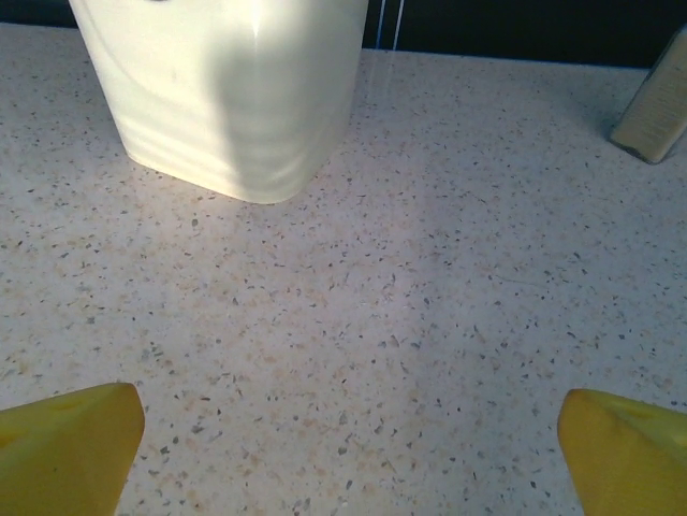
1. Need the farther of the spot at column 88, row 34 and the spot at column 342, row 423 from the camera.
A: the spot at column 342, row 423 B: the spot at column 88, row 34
B
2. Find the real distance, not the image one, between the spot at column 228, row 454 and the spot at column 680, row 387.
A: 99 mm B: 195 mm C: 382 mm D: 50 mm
B
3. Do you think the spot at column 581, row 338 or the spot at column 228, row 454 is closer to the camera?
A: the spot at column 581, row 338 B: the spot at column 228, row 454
B
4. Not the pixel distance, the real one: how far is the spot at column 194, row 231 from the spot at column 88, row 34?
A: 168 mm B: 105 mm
B
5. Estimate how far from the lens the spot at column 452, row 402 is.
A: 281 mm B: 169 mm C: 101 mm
B
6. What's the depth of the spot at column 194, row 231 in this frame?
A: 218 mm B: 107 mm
A
